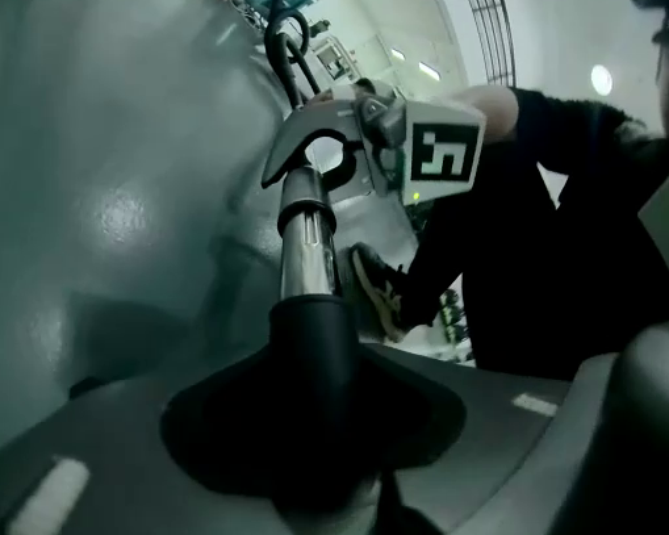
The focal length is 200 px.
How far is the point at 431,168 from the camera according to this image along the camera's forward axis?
147mm

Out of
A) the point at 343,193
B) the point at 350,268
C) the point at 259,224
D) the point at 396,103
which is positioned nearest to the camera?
the point at 396,103

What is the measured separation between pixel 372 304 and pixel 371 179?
1.386 feet

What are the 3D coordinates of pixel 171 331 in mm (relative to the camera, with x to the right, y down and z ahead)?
(-134, 57, 132)

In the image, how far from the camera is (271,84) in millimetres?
439

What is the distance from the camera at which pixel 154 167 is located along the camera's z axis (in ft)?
0.456

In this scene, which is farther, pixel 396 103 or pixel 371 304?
pixel 371 304

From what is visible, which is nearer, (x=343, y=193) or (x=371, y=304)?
(x=343, y=193)

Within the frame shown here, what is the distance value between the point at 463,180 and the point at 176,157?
11.66 inches

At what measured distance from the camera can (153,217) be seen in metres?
0.134

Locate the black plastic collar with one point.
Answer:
(314,339)

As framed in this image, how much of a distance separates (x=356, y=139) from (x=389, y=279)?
0.390 m

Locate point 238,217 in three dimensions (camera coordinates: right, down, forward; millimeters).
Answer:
(-122, -63, 230)

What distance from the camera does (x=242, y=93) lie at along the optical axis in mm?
306

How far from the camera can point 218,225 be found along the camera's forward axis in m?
0.201

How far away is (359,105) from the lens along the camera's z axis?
13.0 centimetres

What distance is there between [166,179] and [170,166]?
2.0 cm

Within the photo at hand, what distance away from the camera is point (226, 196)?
0.220m
